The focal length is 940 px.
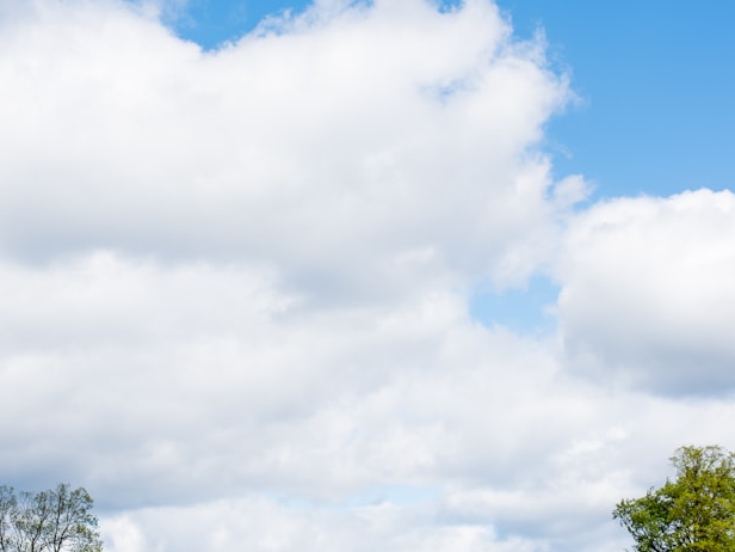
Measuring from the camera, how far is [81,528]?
7658 cm

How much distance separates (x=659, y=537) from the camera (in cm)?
7967

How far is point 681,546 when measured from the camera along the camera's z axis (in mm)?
77636

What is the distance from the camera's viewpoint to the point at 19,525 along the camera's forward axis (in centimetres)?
7540

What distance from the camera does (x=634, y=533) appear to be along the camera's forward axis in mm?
81289

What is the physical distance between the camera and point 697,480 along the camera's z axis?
79.1m

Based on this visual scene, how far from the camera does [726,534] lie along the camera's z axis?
7690 centimetres

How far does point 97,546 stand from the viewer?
76.4m
